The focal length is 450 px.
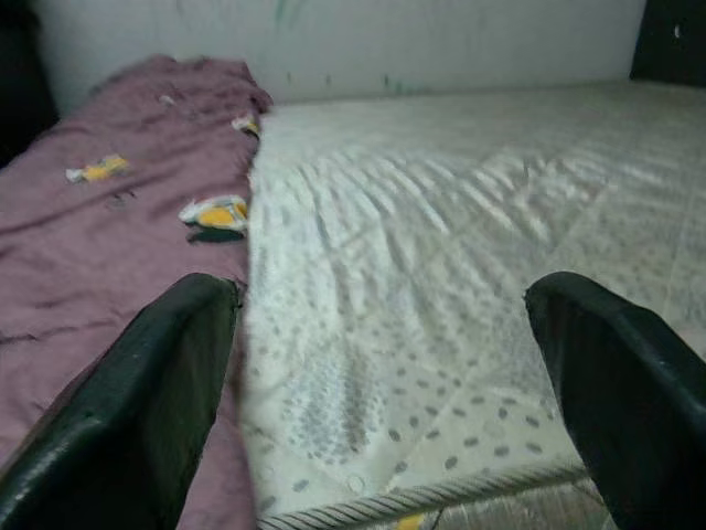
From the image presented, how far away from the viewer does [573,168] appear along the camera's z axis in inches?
26.77

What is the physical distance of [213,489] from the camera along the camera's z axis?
203 millimetres

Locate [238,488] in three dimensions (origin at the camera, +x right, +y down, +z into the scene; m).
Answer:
(-0.053, 0.104, 0.205)

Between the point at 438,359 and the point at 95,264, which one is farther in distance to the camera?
the point at 95,264

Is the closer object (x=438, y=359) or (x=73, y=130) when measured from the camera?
(x=438, y=359)

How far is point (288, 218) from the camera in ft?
1.825

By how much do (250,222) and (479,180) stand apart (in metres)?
0.329

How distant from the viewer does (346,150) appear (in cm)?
82.8

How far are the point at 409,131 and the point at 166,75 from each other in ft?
2.310

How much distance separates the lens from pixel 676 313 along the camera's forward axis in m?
0.343

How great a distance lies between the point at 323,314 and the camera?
367 millimetres

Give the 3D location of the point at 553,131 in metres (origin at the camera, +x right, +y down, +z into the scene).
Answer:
(0.397, -0.256, 0.897)

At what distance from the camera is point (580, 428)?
84 millimetres

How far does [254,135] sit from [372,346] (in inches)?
28.20

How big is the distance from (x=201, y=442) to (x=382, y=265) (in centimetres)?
36.0

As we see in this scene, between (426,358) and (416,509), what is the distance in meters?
0.109

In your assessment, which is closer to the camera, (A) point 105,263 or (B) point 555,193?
(A) point 105,263

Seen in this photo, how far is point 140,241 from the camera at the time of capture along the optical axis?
0.459 meters

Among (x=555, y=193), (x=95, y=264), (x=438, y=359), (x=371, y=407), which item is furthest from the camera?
(x=555, y=193)

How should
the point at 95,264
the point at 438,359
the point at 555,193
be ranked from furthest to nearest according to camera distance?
1. the point at 555,193
2. the point at 95,264
3. the point at 438,359

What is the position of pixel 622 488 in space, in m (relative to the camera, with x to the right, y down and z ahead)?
(0.043, 0.037, 0.072)

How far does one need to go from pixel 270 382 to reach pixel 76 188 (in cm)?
51.2

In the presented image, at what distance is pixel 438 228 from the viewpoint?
1.676 feet
